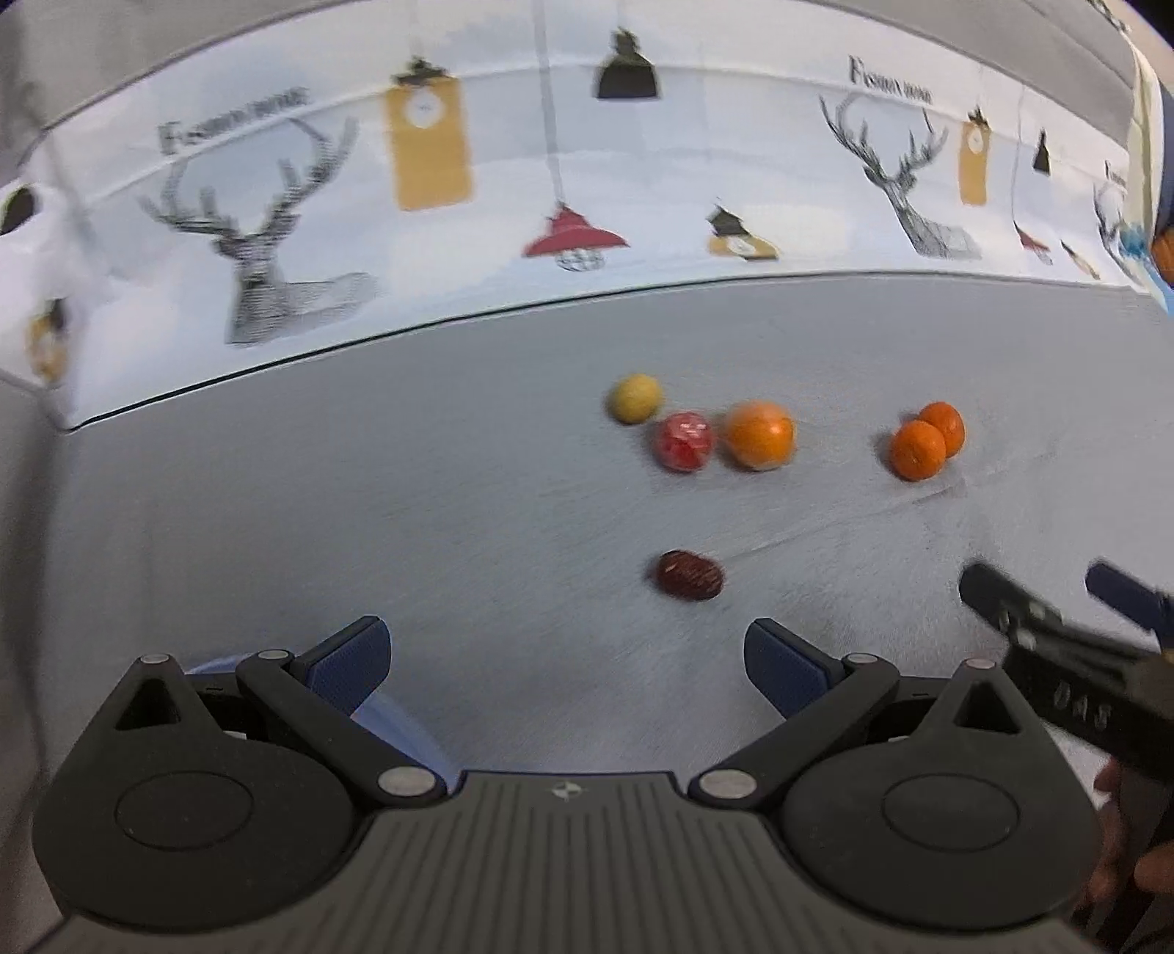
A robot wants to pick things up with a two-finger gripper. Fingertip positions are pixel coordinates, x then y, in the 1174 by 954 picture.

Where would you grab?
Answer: [[676, 618], [700, 545]]

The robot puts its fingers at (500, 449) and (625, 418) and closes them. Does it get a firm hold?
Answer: No

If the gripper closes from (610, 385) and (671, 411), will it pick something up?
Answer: Yes

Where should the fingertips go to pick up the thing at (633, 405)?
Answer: [[605, 420], [667, 391]]

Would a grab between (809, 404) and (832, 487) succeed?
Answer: No

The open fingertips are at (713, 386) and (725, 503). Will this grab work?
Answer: No

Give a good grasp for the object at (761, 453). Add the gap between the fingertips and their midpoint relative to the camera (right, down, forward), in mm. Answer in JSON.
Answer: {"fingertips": [[707, 418], [805, 468]], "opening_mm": 62, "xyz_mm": [102, -27, 291]}

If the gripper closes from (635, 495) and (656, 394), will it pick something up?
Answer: No

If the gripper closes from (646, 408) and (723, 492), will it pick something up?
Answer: No

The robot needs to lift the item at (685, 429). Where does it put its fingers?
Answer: [[643, 442], [721, 454]]

